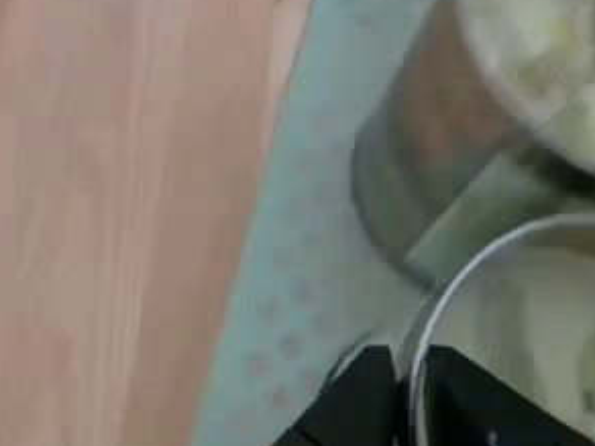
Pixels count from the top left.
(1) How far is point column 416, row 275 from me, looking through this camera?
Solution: Approximately 198mm.
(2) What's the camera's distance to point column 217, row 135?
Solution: Approximately 359mm.
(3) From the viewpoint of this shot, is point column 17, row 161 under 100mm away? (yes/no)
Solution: No.
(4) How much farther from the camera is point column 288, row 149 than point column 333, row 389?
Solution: Approximately 123mm.
